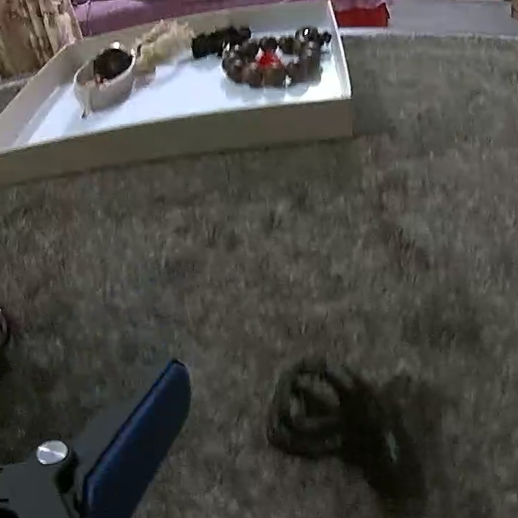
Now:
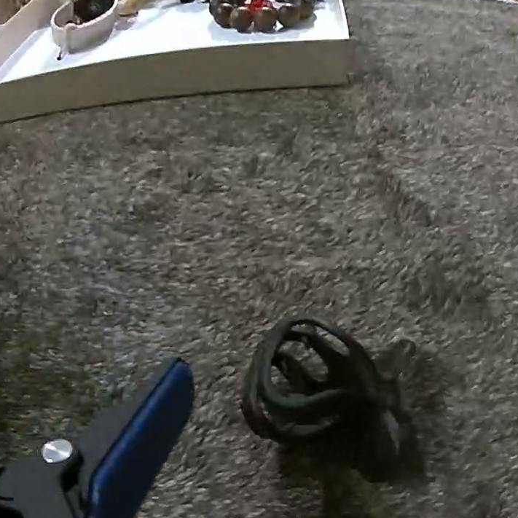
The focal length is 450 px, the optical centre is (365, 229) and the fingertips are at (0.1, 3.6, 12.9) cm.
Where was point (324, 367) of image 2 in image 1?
[335, 397]
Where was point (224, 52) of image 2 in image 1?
[239, 115]
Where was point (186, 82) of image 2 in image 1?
[205, 142]
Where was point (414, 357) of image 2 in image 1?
[413, 387]
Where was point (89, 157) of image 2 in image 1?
[121, 214]
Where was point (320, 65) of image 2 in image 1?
[327, 123]
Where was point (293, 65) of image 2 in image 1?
[302, 123]
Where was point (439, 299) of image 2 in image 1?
[436, 334]
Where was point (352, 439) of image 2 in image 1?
[359, 457]
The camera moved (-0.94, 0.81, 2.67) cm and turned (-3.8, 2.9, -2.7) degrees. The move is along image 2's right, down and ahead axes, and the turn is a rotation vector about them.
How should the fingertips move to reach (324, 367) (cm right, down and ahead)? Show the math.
Match in image 1: (335, 397)
Lens distortion: small
Corrected for the turn = (335, 397) rotated by (3.8, -2.9, 2.7) degrees = (306, 362)
Disparity in x = 306 - 324 = -18 px
Pixels from centre = 306 - 365 = -59 px
Depth = (focal length × move right - pixels from centre × move ahead) / disparity = (450 × (-0.94) - (-59) × 2.67) / (-18) = (-423 - (-157.53)) / (-18) = -265.47 / (-18) = 14.7 cm
Right of the camera ≈ -1.4 cm
Down from the camera ≈ 4.7 cm
From the fingertips = (right, down, depth) - fingertips = (-1.4, 4.7, 14.7) - (0.1, 3.6, 12.9) = (-1.5, 1.1, 1.8) cm
Between the fingers? maybe
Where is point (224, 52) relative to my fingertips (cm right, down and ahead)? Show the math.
Match in image 1: (239, 115)
Lens distortion: too large to triangulate
Depth ≈ 24.7 cm
Right of the camera ≈ -8.5 cm
Down from the camera ≈ -10.6 cm
From the fingertips = (right, down, depth) - fingertips = (-8.5, -10.6, 24.7) - (0.1, 3.6, 12.9) = (-8.6, -14.2, 11.8) cm
Between the fingers? no
